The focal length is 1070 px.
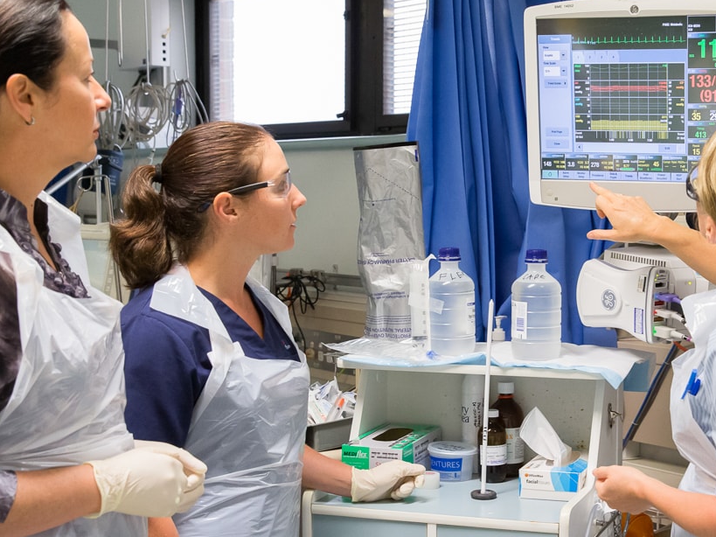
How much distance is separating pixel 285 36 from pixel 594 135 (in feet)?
8.61

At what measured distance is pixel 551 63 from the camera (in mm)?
2352

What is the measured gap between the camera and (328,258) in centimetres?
420

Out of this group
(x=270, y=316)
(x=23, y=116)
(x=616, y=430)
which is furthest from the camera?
(x=616, y=430)

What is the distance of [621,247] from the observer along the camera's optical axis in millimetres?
2290

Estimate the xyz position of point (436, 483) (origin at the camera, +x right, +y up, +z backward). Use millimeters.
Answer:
(163, -444, -2194)

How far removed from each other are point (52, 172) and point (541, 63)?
4.03 feet

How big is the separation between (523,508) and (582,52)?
0.98 meters

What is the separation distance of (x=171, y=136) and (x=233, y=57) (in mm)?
838

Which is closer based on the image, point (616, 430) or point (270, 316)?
point (270, 316)

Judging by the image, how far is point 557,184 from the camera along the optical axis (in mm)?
2368

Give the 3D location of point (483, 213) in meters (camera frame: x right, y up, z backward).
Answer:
(0.30, 0.13, -2.56)

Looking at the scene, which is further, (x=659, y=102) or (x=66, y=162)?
(x=659, y=102)

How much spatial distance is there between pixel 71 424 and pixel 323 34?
130 inches

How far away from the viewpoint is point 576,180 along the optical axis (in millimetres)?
2342

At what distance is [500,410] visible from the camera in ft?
7.51

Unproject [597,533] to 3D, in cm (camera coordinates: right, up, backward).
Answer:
(48, -53, -211)

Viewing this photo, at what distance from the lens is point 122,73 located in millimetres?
5347

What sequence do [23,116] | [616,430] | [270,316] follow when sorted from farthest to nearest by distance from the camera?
1. [616,430]
2. [270,316]
3. [23,116]

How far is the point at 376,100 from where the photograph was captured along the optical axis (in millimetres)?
4152

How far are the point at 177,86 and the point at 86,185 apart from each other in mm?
602

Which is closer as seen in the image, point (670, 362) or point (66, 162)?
point (66, 162)

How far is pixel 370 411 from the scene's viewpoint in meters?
2.39
